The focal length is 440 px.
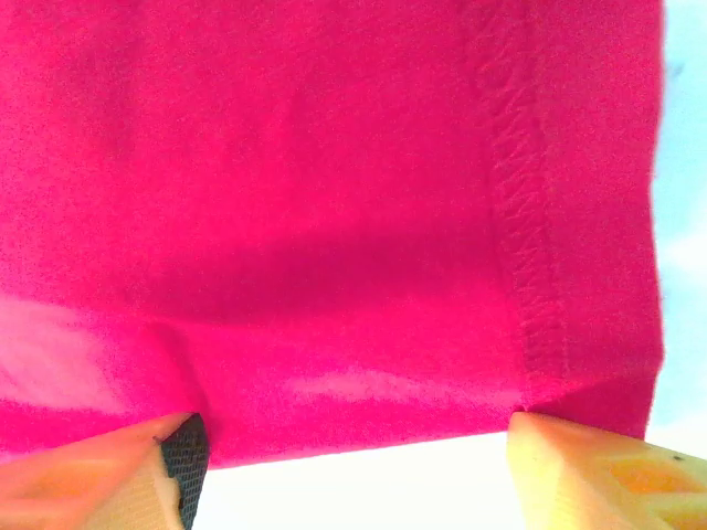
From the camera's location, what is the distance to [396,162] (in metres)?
0.08

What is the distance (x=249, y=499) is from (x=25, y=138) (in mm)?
102

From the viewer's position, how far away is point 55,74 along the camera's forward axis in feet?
0.25

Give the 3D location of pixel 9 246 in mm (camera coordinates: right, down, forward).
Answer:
(-72, -5, 90)

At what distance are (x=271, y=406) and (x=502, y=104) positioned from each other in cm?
8.0

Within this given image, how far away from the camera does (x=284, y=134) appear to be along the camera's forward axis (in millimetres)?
78

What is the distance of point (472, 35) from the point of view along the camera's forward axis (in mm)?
68

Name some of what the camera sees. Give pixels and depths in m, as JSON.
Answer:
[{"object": "red cloth", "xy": [331, 199], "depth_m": 0.081}]

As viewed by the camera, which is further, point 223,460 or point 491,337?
point 223,460

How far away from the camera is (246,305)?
0.09 metres

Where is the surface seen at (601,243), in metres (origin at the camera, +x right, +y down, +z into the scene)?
(0.046, -0.005, 0.079)

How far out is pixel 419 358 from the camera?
0.09 meters

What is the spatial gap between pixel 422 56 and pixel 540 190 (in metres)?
0.03

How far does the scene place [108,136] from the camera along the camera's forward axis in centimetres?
8.0

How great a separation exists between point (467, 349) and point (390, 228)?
0.099ft

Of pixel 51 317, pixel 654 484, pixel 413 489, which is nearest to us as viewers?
pixel 654 484

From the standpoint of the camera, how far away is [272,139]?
0.259 ft
